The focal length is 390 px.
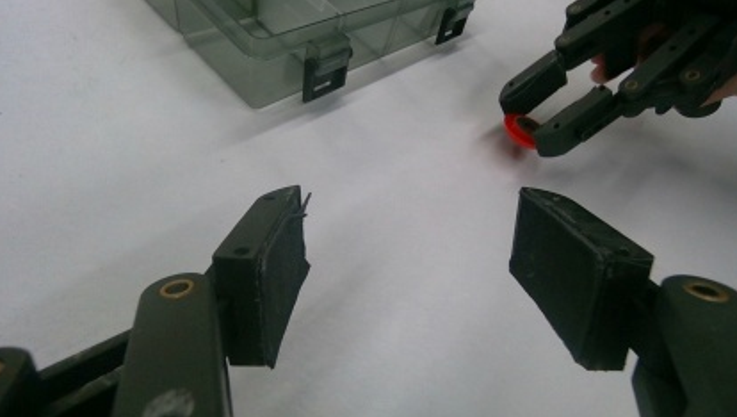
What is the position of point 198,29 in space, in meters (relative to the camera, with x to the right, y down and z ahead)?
(-0.081, -0.086, 0.184)

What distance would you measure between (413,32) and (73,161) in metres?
0.20

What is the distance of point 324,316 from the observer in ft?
0.47

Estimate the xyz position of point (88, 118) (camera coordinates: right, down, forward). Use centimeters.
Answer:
(-11.9, -3.8, 16.4)

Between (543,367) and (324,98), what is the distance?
6.53 inches

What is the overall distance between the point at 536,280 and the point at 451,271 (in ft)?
0.26

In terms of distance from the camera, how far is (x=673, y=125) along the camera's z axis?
0.992ft

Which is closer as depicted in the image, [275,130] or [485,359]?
[485,359]

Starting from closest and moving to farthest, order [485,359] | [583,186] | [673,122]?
1. [485,359]
2. [583,186]
3. [673,122]

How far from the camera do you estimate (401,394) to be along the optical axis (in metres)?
0.14

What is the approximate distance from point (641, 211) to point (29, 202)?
30.4cm

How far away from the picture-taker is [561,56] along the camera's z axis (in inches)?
8.50

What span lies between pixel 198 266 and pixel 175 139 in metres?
0.06

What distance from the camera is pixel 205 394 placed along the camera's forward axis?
4.7cm

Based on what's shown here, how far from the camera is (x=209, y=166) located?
16.7cm

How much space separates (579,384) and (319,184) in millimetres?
140

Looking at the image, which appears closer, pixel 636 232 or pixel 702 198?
pixel 636 232

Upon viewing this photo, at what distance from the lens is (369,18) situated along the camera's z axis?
197 millimetres

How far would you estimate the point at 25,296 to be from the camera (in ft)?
0.40

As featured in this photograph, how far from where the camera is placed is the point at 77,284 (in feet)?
0.42

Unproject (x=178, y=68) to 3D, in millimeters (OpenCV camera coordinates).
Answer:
(-95, -70, 193)

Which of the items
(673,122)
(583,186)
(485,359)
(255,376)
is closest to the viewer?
(255,376)

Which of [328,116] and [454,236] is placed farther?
[328,116]
